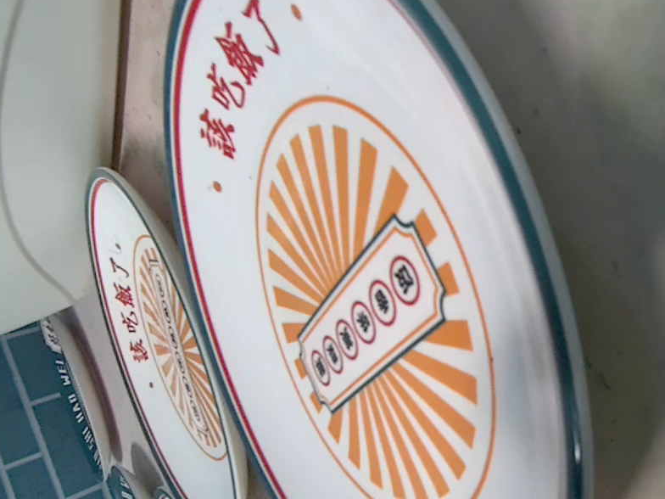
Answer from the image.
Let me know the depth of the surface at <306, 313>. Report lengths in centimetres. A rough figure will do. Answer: 19 centimetres
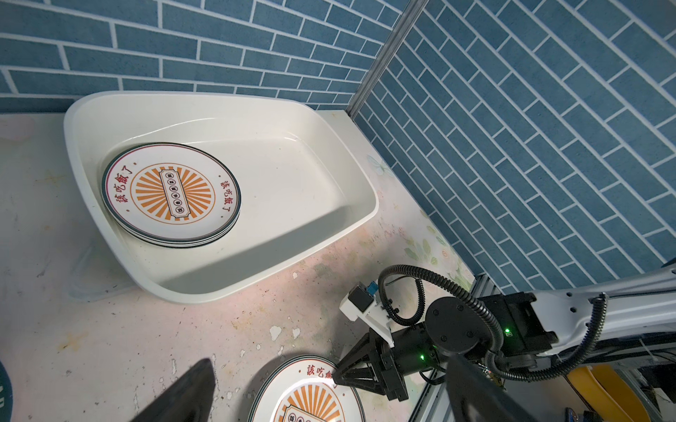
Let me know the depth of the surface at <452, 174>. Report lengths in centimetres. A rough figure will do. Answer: 77 centimetres
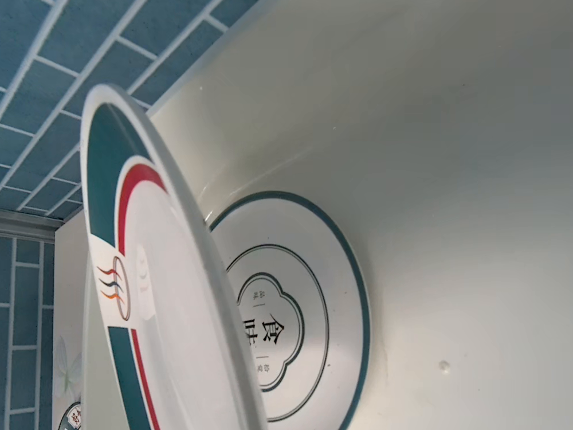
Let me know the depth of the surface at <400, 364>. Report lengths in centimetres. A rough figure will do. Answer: 21 centimetres
